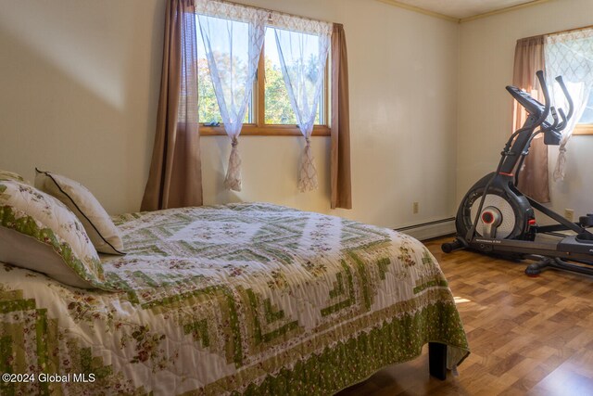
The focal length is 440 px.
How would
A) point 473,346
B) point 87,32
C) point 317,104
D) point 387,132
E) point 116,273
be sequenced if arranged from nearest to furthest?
1. point 116,273
2. point 473,346
3. point 87,32
4. point 317,104
5. point 387,132

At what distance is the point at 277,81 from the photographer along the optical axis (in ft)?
11.6

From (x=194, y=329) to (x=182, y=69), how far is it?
84.1 inches

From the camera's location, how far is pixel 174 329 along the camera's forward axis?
122 centimetres

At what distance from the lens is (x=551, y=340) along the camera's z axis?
2316 mm

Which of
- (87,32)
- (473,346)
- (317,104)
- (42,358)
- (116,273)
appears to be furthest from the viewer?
(317,104)

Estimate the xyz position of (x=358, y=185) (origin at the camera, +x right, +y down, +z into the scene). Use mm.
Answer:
(577, -113, 4102)

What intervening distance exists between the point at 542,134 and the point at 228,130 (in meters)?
2.96

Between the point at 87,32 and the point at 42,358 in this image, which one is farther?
the point at 87,32

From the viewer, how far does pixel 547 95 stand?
3.43m

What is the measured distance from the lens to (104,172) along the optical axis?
110 inches

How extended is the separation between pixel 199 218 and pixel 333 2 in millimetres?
2358

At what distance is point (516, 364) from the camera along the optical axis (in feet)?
6.81

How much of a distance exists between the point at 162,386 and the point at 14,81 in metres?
2.11

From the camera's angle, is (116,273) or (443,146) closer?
(116,273)

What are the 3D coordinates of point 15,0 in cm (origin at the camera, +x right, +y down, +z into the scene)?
(-156, -109, 243)

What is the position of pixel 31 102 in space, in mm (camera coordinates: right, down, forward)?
(-1526, -549, 2516)

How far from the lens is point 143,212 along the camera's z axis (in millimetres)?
2758

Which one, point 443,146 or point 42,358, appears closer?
point 42,358

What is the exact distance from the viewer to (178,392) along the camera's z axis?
1217 millimetres

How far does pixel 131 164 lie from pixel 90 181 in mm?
273

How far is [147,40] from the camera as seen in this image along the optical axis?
2883 mm

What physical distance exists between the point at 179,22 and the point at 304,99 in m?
1.13
